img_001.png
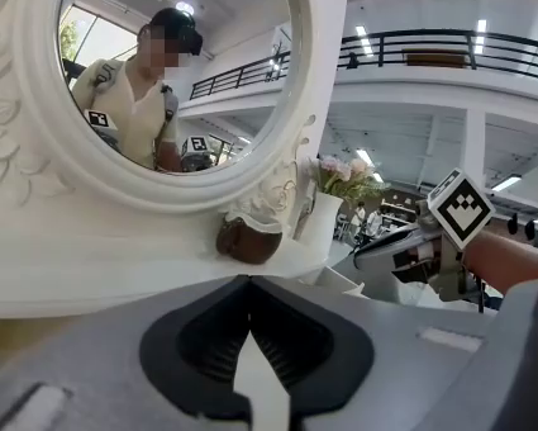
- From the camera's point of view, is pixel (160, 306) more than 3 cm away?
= Yes
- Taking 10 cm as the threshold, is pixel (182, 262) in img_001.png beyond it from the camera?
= Yes
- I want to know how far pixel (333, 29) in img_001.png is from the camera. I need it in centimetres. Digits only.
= 45.3
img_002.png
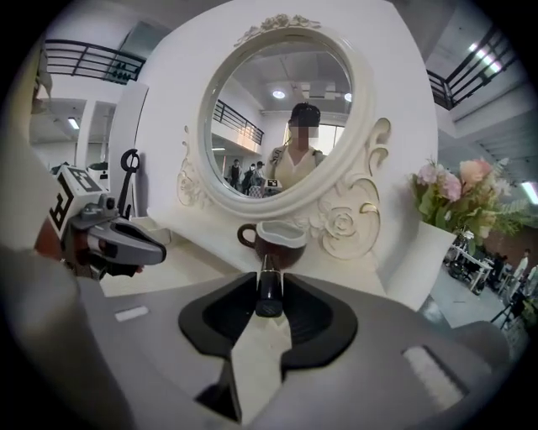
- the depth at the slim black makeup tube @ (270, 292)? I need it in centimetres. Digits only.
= 8.8
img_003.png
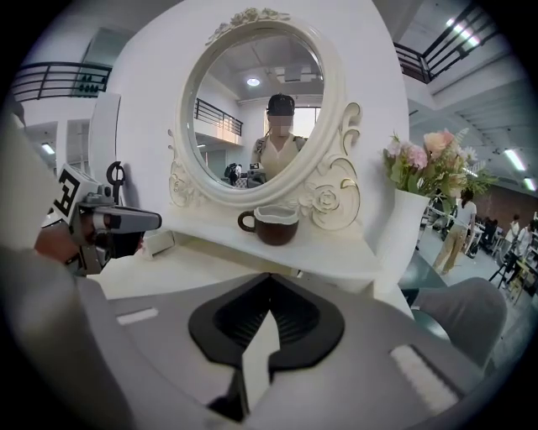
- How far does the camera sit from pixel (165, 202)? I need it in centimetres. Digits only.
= 48.0
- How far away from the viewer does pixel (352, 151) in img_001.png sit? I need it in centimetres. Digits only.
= 398.8
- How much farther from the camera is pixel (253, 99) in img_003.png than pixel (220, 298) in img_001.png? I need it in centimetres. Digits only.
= 381.0
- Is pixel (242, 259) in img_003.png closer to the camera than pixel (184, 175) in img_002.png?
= Yes
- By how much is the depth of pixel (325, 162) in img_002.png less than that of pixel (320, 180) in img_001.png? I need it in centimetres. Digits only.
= 27.5
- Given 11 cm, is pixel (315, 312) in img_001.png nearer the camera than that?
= Yes
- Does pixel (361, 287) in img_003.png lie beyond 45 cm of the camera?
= No
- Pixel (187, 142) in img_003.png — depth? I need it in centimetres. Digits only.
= 36.5
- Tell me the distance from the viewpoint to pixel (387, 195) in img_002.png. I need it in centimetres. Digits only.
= 19.7
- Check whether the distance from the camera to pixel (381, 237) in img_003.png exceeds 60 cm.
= No
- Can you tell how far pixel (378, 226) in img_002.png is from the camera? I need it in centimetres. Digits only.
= 20.7
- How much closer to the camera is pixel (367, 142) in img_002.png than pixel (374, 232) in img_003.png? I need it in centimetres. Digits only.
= 8.5
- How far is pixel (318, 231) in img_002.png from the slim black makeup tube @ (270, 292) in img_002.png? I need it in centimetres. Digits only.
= 20.5
